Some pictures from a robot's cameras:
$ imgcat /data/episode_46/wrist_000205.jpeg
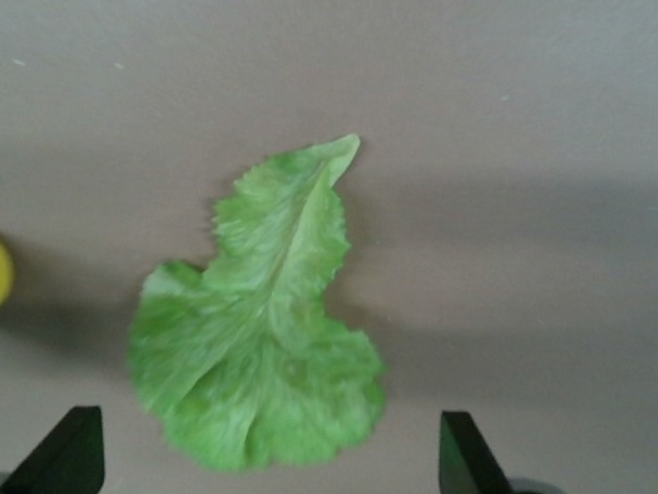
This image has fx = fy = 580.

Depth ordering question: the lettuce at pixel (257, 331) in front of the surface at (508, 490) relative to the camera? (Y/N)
N.

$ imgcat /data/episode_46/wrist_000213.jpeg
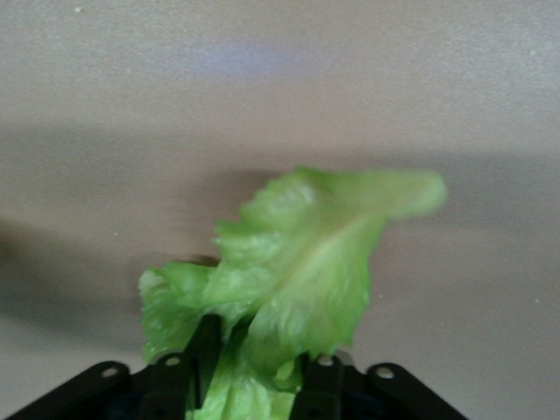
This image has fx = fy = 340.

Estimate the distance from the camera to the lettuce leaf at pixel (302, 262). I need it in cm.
The depth is 12.6 cm.

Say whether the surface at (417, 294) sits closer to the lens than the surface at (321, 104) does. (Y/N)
N.

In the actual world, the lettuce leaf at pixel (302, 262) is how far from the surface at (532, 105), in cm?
10.7 cm or so.

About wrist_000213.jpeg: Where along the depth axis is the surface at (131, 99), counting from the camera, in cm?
Somewhere near 13.0 cm.

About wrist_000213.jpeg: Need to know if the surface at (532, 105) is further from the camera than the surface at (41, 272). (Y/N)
N.

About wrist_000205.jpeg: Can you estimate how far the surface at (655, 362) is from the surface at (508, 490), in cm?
Approximately 20.2 cm.

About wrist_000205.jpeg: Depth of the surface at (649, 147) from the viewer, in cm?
Depth: 25.0 cm.

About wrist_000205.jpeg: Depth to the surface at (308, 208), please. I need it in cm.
Roughly 24.0 cm from the viewpoint.

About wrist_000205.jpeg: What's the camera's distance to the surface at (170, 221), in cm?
25.8 cm, roughly.

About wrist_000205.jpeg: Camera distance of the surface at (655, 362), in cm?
About 28.1 cm from the camera.

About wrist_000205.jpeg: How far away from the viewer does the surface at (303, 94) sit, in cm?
About 24.2 cm.

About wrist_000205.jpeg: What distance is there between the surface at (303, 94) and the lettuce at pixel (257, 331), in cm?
That's roughly 10.8 cm.

